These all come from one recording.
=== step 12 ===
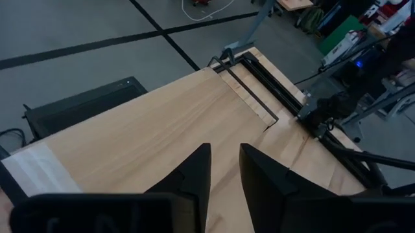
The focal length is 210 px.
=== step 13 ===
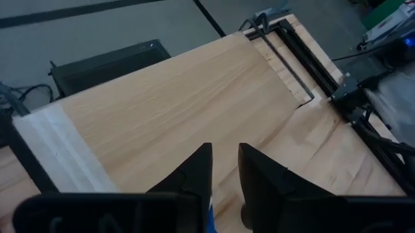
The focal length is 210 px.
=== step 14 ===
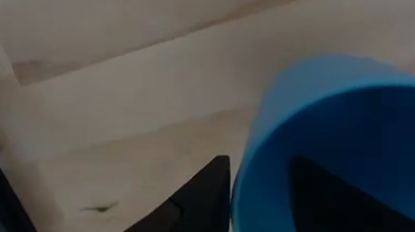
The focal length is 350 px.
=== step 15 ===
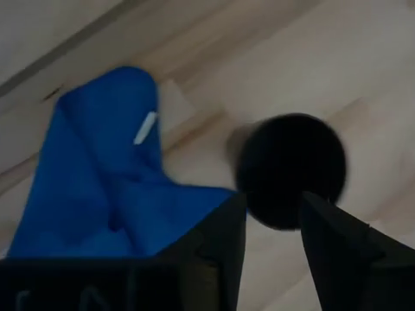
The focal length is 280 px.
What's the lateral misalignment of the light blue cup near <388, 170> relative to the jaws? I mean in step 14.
The sideways correction needed to align the end effector with the light blue cup near <388, 170> is 6.0 cm right.

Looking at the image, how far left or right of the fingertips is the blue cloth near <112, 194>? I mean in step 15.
In the left-right direction, the blue cloth near <112, 194> is displaced from the claw by 14.4 cm left.

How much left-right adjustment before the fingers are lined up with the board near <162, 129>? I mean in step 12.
Relative to the jaws, the side-to-side position of the board near <162, 129> is 8.9 cm left.

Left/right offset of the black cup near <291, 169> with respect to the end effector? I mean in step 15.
The TCP must translate sideways to align with the black cup near <291, 169>, by 1.9 cm right.

